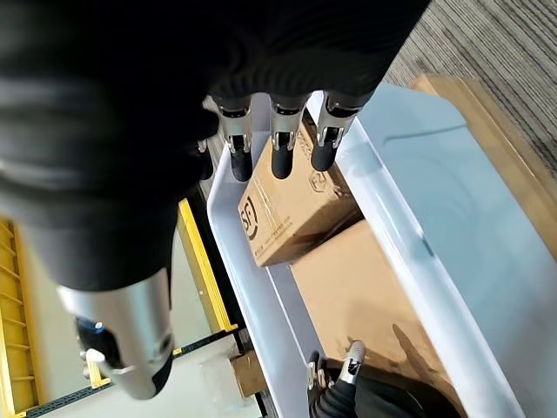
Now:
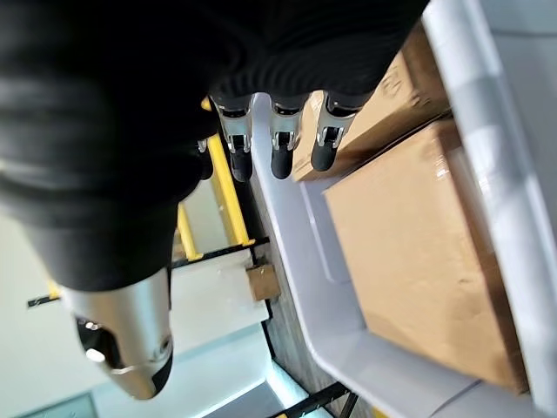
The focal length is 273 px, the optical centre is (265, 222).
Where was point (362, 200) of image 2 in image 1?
[322, 280]
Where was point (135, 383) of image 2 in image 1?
on the gripper
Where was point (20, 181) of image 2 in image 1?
on the gripper
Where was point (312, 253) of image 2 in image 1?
[285, 339]
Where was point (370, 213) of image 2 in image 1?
[331, 292]
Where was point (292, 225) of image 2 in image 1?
[262, 311]
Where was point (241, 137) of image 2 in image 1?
on the gripper
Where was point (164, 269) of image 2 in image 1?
on the gripper
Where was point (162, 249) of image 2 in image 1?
on the gripper
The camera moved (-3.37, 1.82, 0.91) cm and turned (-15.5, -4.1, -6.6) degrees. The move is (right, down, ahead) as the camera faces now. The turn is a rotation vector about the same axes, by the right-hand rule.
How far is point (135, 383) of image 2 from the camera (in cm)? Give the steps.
Same point in image 1: it moves with the camera, so can't triangulate
Estimated depth ≈ 7.5 cm
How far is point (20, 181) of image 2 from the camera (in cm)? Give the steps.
Same point in image 1: it moves with the camera, so can't triangulate
Estimated depth ≈ 4.9 cm
